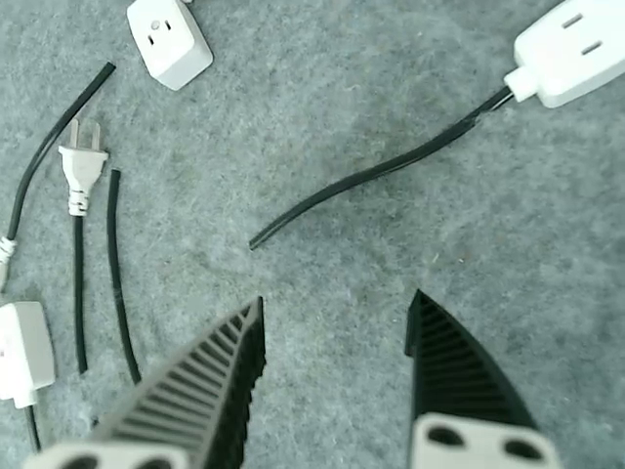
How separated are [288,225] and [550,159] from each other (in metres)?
0.112

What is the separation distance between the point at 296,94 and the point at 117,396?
183mm

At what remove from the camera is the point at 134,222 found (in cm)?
24.5

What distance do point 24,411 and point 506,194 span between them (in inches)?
10.97

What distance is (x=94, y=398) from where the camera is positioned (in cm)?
24.1

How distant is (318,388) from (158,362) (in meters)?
0.089

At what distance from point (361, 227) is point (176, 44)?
0.437 ft

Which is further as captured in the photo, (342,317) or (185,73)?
(185,73)

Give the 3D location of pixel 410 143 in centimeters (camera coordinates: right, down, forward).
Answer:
(4.3, -4.0, 19.1)

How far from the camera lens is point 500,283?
17.1 centimetres

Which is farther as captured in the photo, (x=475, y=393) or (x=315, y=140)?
(x=315, y=140)

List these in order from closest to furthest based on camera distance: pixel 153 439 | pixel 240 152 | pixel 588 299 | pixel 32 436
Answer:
pixel 153 439, pixel 588 299, pixel 240 152, pixel 32 436

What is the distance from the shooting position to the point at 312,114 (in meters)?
0.211

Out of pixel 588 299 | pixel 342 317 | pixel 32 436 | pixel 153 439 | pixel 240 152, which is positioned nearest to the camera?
pixel 153 439

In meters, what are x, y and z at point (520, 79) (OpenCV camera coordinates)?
(0.079, -0.059, 0.167)

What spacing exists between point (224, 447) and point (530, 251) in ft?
0.449

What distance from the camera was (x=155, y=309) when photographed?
0.232 meters

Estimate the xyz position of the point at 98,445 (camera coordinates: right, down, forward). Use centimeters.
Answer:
(-3.6, 3.6, 7.5)

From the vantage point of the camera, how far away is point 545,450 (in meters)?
0.073

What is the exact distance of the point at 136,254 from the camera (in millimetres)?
242

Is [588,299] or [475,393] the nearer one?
[475,393]

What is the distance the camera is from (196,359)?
0.099m

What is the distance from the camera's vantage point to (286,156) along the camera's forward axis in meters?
0.214
